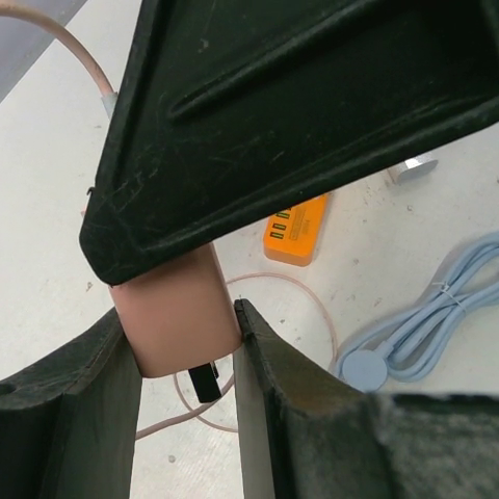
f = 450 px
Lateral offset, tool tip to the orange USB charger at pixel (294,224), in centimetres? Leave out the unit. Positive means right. 8.9
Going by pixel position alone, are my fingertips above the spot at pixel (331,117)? no
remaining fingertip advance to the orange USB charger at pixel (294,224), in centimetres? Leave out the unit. 22.0
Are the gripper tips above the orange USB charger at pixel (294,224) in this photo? no
